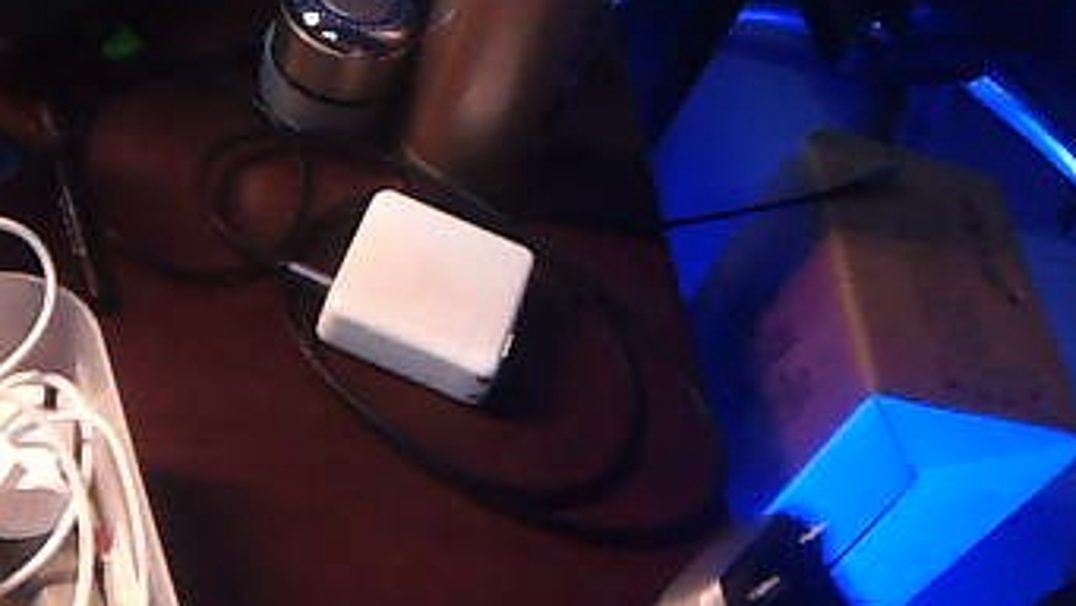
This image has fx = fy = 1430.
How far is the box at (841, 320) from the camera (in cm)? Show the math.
Physical size: about 19.7 cm
Opposite edges: (752, 217), (1005, 512)
Size in the image = sqrt((1005 - 752)^2 + (512 - 217)^2) = 389 px
Distance = focal length * physical size / size in the image = 1430 * 19.7 / 389 = 72.4 cm
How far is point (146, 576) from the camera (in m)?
0.44
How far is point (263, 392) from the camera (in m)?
0.60
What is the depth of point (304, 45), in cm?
65.0
